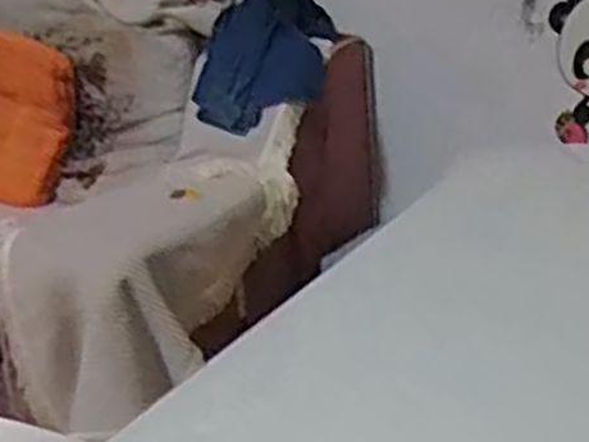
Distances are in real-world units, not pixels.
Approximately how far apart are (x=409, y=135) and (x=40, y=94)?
94.0 cm

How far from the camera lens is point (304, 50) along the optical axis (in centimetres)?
208.5

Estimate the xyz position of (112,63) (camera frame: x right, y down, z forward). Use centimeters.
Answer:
(-42.9, -37.6, 232.6)

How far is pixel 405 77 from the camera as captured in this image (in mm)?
2208

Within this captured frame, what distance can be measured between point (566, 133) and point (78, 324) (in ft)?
3.620

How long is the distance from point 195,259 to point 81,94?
681mm

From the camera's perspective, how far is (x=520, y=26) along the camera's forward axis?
202.9cm

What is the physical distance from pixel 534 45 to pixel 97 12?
105.3 cm

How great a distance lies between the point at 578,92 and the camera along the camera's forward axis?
6.530 ft

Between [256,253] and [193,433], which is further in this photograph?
[256,253]

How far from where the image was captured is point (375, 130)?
2.277 metres

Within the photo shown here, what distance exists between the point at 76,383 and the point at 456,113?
1.008 metres

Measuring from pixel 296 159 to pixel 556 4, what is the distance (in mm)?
676

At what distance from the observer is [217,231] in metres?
1.851

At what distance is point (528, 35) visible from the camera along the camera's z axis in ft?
6.636

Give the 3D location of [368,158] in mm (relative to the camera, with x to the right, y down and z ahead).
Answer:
(184, -156, 2328)

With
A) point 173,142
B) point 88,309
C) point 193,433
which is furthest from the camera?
point 173,142

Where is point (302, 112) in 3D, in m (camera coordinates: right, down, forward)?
(0.021, -0.243, 2.107)

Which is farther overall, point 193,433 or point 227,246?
point 227,246

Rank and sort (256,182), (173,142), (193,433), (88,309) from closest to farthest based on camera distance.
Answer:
(193,433) → (88,309) → (256,182) → (173,142)

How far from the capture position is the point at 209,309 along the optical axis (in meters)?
1.926

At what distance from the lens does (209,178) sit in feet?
6.620
